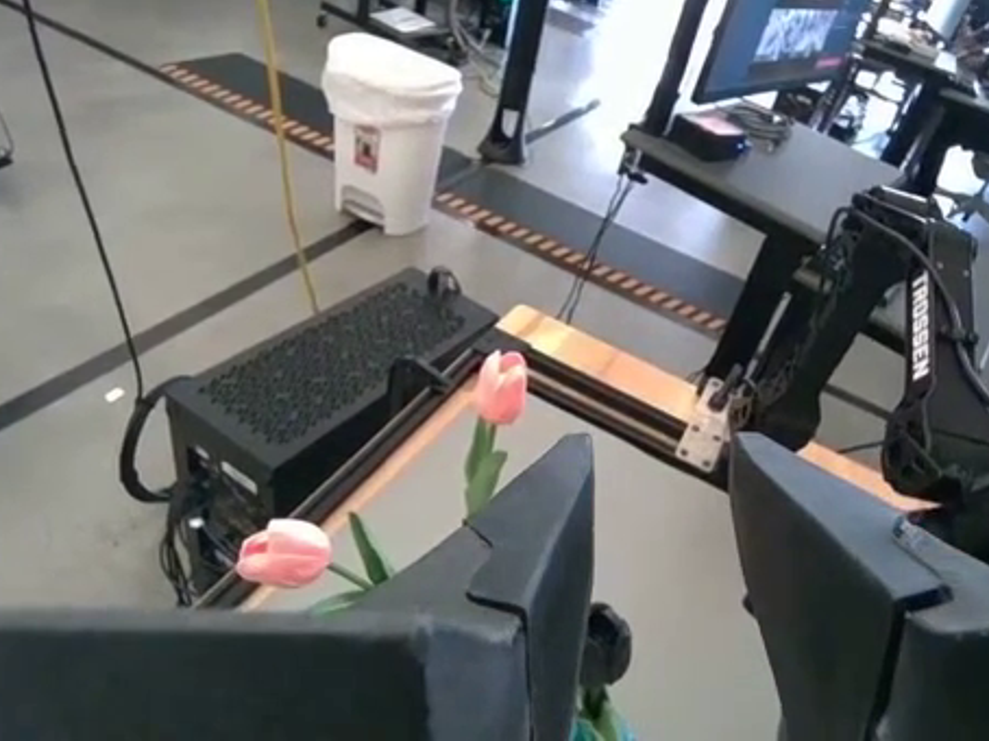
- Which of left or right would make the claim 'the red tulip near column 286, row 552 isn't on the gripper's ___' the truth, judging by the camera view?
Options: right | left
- right
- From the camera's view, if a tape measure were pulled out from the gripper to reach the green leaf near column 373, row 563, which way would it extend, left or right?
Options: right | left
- left
